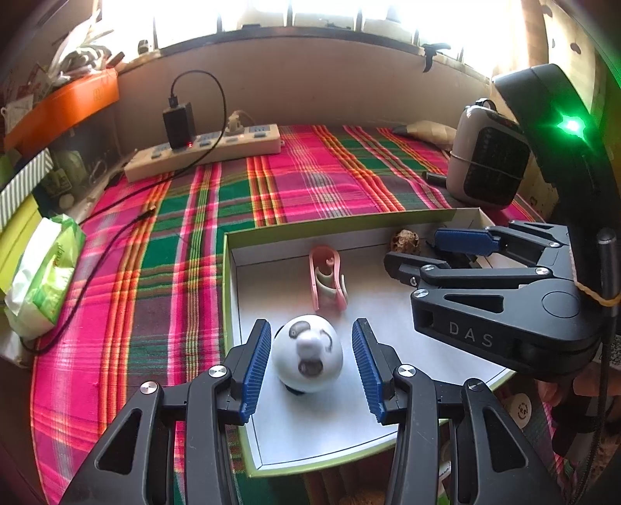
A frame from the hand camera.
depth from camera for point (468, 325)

I'd say 2.9 in.

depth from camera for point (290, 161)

I'd say 11.9 in.

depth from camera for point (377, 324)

I'd say 6.1 in.

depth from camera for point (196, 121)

I'd say 15.2 in.

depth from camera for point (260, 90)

I'd say 14.7 in.

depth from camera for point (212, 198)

I'd say 9.6 in.

